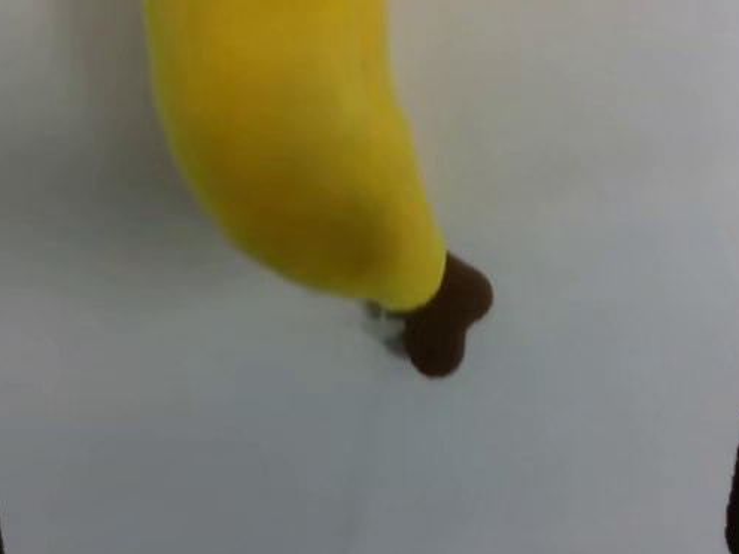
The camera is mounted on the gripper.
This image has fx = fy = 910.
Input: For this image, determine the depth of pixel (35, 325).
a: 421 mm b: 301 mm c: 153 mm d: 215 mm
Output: d: 215 mm
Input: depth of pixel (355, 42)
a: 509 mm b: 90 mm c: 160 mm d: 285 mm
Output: c: 160 mm
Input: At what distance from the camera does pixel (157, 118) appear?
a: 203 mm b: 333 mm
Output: a: 203 mm
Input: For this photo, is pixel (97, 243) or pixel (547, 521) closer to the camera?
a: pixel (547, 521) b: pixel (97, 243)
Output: b: pixel (97, 243)
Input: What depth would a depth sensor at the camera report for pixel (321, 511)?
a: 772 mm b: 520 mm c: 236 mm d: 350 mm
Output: c: 236 mm
